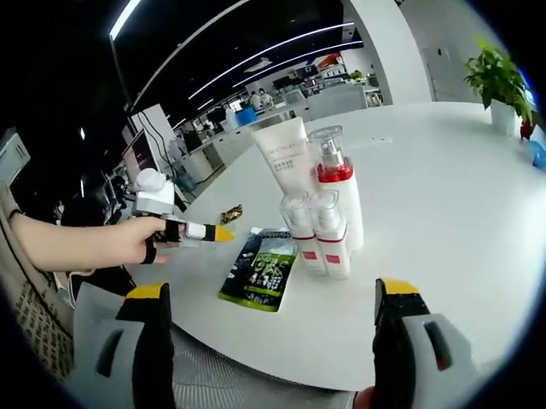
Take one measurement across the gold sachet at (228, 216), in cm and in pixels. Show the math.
Actual size ≈ 7.2 cm
Edge pixels: (219, 221), (243, 209)
Size in pixels = sqrt((243 - 219)^2 + (221 - 209)^2) = 27 px
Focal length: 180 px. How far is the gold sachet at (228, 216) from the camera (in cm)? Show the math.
Depth = focal length * actual size / size in pixels = 180 * 7.2 / 27 = 48.0 cm
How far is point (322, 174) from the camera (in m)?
0.177
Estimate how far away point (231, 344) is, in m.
0.176
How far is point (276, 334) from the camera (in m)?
0.172
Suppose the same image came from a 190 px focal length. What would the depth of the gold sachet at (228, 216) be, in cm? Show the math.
Depth = focal length * actual size / size in pixels = 190 * 7.2 / 27 = 50.7 cm
